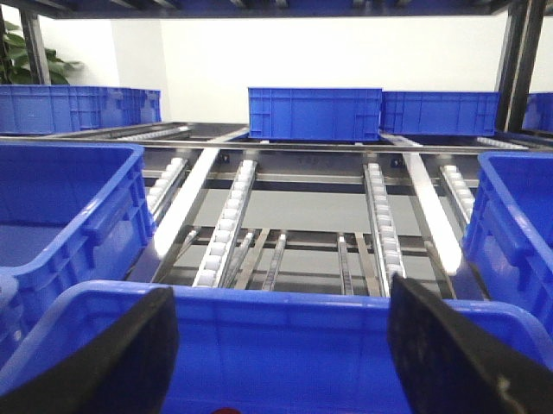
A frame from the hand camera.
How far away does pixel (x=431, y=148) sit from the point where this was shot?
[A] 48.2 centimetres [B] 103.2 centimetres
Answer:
B
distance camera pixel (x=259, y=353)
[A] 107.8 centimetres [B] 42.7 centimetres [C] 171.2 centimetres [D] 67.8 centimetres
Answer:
B
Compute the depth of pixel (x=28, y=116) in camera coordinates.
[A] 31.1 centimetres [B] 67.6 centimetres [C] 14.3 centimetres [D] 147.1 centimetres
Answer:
D
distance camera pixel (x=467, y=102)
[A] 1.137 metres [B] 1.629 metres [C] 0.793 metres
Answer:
B
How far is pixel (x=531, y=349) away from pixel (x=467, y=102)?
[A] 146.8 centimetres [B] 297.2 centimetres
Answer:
A
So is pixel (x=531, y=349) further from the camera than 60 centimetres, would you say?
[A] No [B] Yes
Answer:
A
